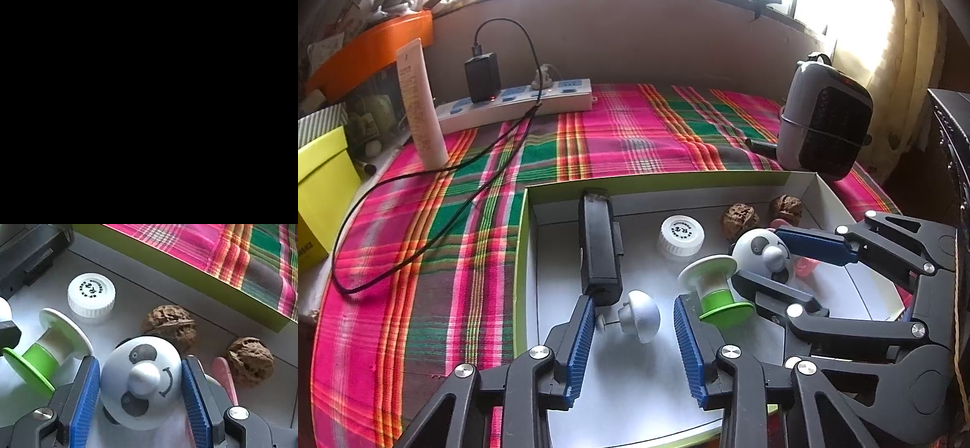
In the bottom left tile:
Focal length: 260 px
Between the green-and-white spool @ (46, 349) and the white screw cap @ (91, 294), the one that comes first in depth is the green-and-white spool.
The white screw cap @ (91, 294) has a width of 2.6 cm.
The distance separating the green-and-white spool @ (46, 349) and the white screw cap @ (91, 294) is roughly 4.1 cm.
